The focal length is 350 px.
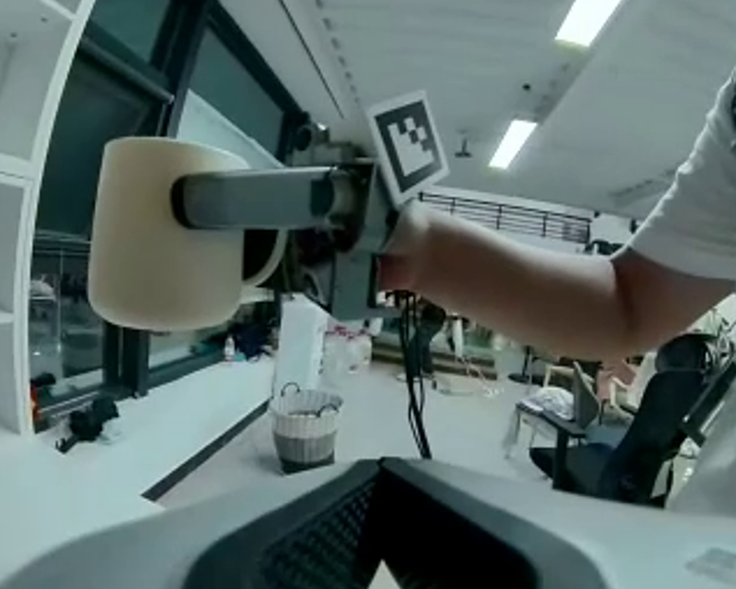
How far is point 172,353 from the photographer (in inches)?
83.56

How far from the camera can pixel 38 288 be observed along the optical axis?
3.796 ft

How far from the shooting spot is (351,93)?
3.202 m

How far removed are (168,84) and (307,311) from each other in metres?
1.774

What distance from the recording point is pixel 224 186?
0.148 metres

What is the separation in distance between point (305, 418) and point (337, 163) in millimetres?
1730

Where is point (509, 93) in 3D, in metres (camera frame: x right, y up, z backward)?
(1.249, 1.772, -2.726)

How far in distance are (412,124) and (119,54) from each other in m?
1.648

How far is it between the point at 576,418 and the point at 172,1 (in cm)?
320.5

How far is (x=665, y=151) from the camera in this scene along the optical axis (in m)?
2.794

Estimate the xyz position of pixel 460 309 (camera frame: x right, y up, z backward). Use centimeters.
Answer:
(8.2, -1.3, -30.4)

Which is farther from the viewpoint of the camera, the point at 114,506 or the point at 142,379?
the point at 142,379

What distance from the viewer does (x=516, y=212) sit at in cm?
476.9

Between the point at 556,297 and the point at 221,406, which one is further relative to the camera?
the point at 221,406

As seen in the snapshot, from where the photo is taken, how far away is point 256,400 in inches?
95.05

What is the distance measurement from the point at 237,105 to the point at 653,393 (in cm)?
290.8

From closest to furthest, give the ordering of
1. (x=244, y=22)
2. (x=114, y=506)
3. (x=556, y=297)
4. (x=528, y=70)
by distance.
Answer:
(x=556, y=297) → (x=114, y=506) → (x=244, y=22) → (x=528, y=70)

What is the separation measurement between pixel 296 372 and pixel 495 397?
2208mm

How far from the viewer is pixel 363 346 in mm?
3573

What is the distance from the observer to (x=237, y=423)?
6.973ft

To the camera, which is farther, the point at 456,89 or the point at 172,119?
the point at 456,89

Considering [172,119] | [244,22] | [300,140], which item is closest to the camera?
[300,140]

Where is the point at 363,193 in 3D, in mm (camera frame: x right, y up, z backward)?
(-3, 61, -208)
